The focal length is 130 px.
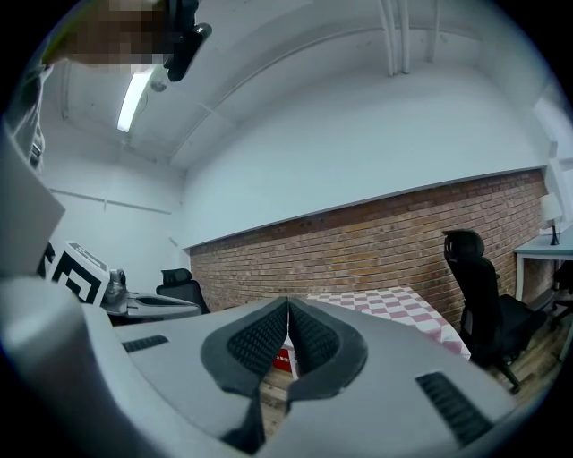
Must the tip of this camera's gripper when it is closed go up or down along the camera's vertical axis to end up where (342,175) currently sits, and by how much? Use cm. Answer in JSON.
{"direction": "up", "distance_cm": 47.6}

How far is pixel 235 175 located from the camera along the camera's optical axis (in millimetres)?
1583

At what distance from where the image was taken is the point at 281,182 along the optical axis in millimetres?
1225

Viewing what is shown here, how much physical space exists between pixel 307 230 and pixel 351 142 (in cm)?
84.3

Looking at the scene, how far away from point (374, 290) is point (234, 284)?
5.049 feet

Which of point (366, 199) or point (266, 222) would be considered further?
point (266, 222)

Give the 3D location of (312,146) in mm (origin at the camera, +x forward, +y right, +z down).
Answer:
(1106, 224, -769)

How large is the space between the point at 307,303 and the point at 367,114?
1498mm

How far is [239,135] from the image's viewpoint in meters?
1.670

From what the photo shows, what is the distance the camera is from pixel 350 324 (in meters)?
0.062

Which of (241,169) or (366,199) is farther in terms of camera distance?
(241,169)

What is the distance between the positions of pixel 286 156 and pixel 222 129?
149.8cm

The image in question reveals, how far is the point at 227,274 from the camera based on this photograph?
1674 millimetres

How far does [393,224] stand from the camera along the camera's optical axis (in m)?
0.867

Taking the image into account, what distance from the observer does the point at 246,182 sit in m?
1.456

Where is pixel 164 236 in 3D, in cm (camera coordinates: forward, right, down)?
(206.2, -235.2, 11.5)

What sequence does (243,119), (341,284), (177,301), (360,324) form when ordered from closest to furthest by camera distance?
(360,324), (177,301), (341,284), (243,119)

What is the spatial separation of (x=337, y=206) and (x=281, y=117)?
4.210ft

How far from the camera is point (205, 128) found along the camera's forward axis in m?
1.674

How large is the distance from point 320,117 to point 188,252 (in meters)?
3.036

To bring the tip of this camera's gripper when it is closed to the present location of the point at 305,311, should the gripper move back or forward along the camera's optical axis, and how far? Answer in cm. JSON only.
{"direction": "back", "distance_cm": 2.5}

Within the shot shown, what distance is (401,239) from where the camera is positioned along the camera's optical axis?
0.829 metres

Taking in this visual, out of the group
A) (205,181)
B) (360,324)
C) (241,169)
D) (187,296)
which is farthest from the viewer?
(205,181)

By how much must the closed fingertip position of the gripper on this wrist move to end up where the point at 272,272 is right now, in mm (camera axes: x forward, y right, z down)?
(1229, -143, 373)

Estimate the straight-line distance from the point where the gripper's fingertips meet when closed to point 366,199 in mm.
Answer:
1004

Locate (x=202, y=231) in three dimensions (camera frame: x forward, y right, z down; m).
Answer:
(1.841, -1.270, 0.010)

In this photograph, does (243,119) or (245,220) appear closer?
(245,220)
